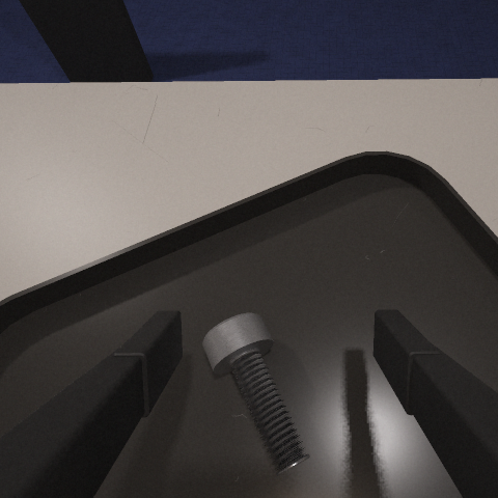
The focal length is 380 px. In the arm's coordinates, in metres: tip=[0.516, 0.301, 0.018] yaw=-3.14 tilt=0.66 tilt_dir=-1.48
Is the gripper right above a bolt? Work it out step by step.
Bolt: at (255, 383)
Going straight down, the gripper lands at: (285, 362)
Offset right in the picture ≈ -0.012 m
Offset up in the picture ≈ -0.013 m
Picture right, in the arm's axes = (cos(yaw), sin(yaw)) = (cos(-3.14), sin(-3.14)) = (-1.000, -0.002)
Picture up, in the arm's axes = (-sin(yaw), cos(yaw)) = (0.002, -1.000)
Move = offset right × picture right + offset up × picture up = -0.012 × (-1.000, -0.002) + (-0.013) × (0.002, -1.000) = (0.012, 0.013) m
New position = tip + move = (0.516, 0.301) + (0.012, 0.013) = (0.528, 0.314) m
Length of the move = √(0.012² + 0.013²) = 0.018 m
Lined up (within 0.02 m)? 0.018 < 0.02, so yes
